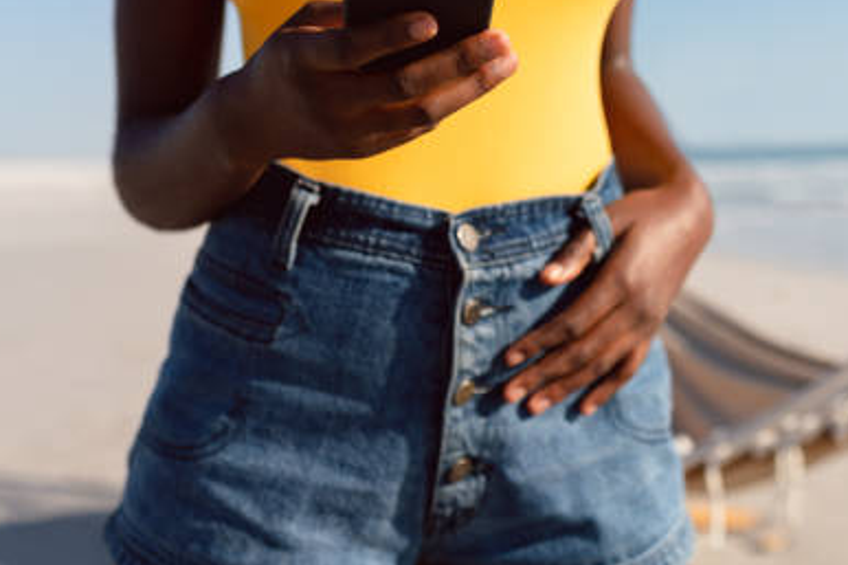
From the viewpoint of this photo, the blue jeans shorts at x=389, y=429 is 83.4 cm away.
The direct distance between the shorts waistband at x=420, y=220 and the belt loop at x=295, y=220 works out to 7.2 cm.
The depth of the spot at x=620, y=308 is 88.3 cm.
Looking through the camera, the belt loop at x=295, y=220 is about 82.0 cm away.
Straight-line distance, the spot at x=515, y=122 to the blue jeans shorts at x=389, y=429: 19.9 cm.
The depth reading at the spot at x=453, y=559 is 87.1 cm.
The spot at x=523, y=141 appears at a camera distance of 86.3 cm.
